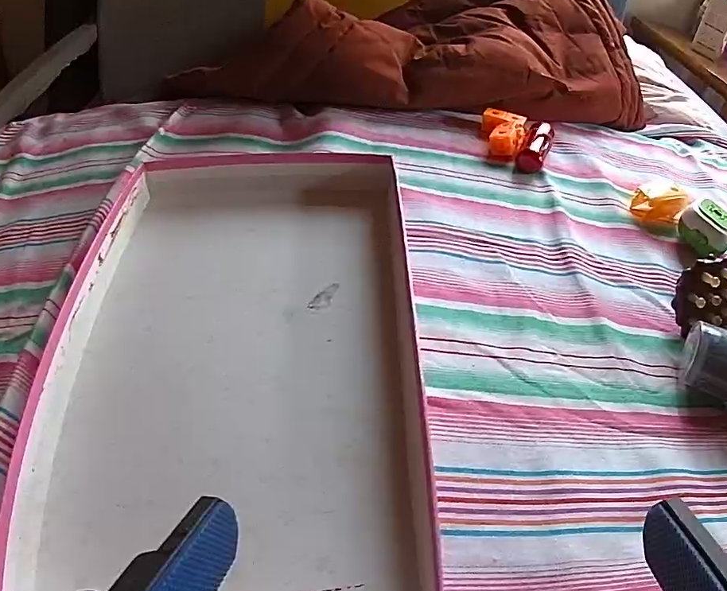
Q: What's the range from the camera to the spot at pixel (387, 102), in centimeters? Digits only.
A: 44
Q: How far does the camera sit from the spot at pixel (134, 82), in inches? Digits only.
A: 36
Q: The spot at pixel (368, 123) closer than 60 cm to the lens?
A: Yes
